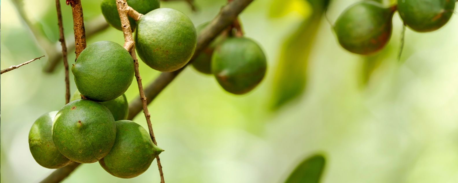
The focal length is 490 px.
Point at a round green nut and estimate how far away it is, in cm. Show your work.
Location: (83, 131)
Edges: (58, 112), (109, 150)
Size in the image = √((109 - 58)² + (150 - 112)²) = 64 px
True size ≈ 3.0 cm
Depth = focal length × true size / size in the image = 490 × 3.0 / 64 = 23.0 cm
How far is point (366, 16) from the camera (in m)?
0.33
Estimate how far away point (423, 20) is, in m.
0.31
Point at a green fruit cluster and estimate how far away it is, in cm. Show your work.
Location: (95, 119)
Edges: (86, 163), (112, 42)
Size in the image = √((112 - 86)² + (163 - 42)²) = 124 px
True size ≈ 5.9 cm
Depth = focal length × true size / size in the image = 490 × 5.9 / 124 = 23.3 cm
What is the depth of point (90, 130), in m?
0.23
